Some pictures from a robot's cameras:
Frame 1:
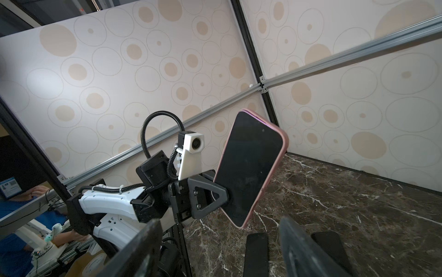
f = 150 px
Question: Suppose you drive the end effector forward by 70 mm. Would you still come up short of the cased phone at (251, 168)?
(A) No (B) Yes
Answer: (B) Yes

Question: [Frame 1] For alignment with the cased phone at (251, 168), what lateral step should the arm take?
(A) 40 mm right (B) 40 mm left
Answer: (A) 40 mm right

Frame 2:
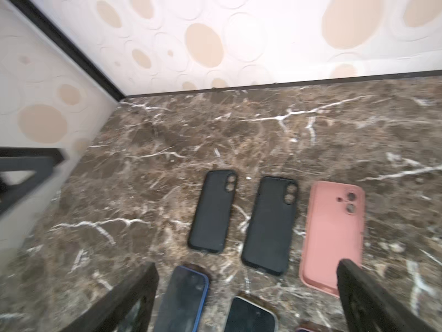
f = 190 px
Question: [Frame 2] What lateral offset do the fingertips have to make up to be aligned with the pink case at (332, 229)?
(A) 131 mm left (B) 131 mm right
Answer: (B) 131 mm right

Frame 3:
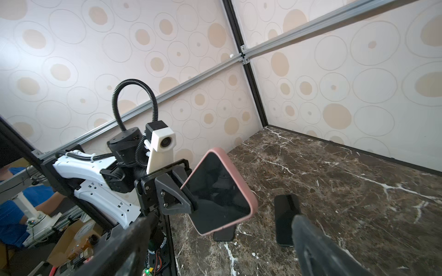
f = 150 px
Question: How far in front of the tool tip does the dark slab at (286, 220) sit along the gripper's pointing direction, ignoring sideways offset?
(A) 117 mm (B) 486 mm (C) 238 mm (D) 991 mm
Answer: (C) 238 mm

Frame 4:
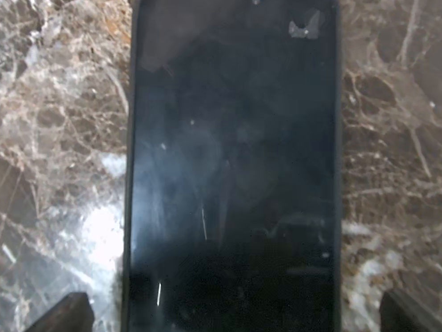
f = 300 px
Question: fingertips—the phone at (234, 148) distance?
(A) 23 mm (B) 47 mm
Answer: (B) 47 mm

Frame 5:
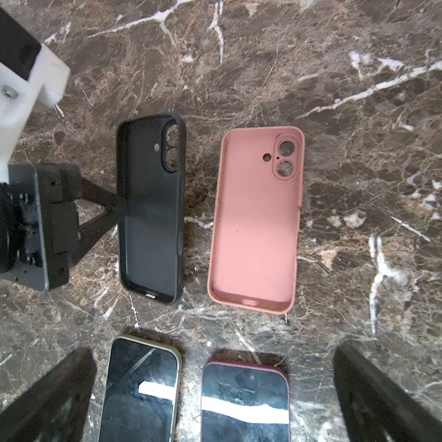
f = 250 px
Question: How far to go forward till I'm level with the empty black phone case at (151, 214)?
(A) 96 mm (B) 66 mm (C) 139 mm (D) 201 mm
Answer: (C) 139 mm

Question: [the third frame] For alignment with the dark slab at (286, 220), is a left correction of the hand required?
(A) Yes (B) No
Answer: (B) No

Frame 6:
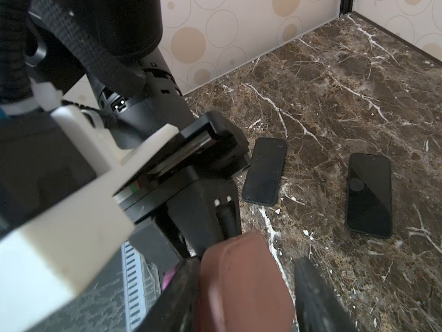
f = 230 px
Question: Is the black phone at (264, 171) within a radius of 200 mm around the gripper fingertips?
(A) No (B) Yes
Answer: (A) No

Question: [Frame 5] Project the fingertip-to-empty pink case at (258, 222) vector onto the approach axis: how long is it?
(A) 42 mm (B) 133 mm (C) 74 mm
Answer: (B) 133 mm

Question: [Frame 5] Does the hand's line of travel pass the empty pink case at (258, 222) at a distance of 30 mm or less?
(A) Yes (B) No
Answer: (B) No

